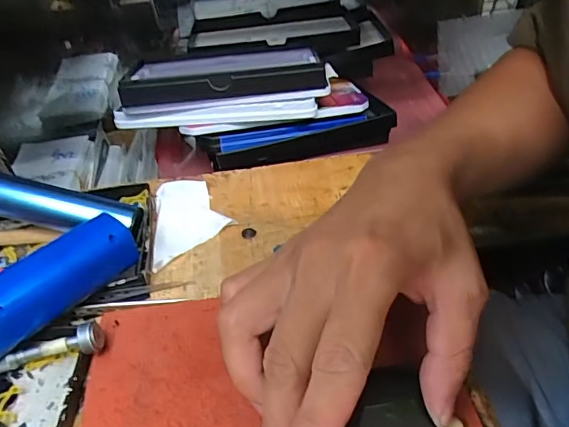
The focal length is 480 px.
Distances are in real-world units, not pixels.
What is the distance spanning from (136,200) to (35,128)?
0.363 m

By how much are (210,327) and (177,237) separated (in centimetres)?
8.6

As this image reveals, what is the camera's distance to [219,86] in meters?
0.408

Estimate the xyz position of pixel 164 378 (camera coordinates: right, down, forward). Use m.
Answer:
(-0.068, 0.093, 0.265)

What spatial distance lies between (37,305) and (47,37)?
2.160ft

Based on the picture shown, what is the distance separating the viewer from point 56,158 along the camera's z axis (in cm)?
55.2

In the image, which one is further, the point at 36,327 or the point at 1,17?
the point at 1,17

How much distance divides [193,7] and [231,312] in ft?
1.544

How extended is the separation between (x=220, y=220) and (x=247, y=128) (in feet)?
0.362

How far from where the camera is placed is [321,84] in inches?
16.17

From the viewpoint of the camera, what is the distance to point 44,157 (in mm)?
553

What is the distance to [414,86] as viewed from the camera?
1.912 feet

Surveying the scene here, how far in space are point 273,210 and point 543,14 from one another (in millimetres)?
240

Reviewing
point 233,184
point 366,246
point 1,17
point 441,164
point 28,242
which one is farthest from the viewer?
point 1,17

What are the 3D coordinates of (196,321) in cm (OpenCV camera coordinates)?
(-5.4, 6.7, 29.2)

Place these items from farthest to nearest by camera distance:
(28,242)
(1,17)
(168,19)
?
(1,17)
(168,19)
(28,242)

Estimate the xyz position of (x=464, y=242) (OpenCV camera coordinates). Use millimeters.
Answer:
(85, 14, 223)

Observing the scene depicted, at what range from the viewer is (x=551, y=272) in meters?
0.737

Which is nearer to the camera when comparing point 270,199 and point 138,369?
point 138,369

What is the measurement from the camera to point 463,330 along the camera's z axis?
213mm

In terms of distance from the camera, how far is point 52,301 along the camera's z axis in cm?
27.4

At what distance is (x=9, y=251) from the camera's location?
0.348 meters

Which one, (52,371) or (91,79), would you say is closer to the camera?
(52,371)
